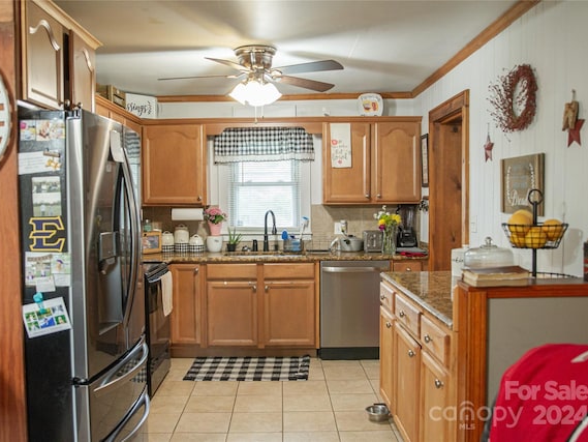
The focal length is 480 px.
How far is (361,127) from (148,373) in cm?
284

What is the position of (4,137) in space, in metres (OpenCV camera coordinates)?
(-1.17, -0.34, 1.92)

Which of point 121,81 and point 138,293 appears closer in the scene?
point 138,293

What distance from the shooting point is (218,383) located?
3.77 meters

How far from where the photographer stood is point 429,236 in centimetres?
425

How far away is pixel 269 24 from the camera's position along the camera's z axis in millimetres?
2956

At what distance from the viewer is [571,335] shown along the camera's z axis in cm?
180

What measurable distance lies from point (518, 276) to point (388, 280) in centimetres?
124

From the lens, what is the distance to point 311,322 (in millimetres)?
4318

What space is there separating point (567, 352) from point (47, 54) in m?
2.34

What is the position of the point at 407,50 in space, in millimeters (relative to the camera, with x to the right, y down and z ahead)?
(817, -1226, 3500)

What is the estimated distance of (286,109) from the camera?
16.0 feet

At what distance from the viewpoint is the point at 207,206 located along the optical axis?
4.91m

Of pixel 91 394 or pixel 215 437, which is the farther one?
pixel 215 437

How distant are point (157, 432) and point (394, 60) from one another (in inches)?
123

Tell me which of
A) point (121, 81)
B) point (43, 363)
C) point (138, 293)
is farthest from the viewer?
point (121, 81)

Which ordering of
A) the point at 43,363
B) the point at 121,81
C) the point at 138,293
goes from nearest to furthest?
the point at 43,363
the point at 138,293
the point at 121,81

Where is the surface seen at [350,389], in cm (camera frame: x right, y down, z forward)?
(43, 126, 364)

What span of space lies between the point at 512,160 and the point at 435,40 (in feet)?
3.41

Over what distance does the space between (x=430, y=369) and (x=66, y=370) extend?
62.6 inches

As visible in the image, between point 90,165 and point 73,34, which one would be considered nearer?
point 90,165

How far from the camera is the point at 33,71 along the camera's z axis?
2066 millimetres

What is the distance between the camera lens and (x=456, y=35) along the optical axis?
3.21m
